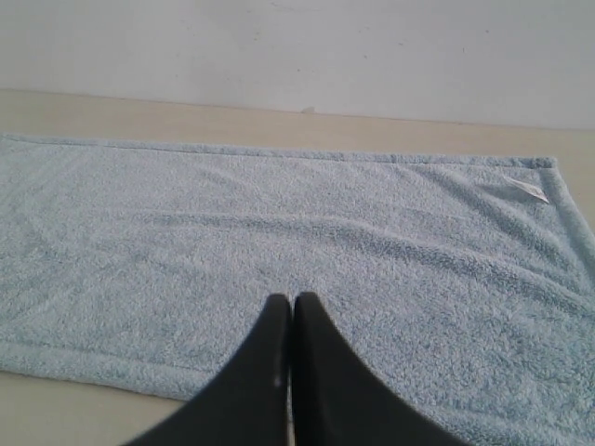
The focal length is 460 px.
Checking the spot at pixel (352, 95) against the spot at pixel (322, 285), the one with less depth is the spot at pixel (322, 285).
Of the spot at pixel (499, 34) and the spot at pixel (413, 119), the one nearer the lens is the spot at pixel (499, 34).
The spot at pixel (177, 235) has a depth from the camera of 45 centimeters.
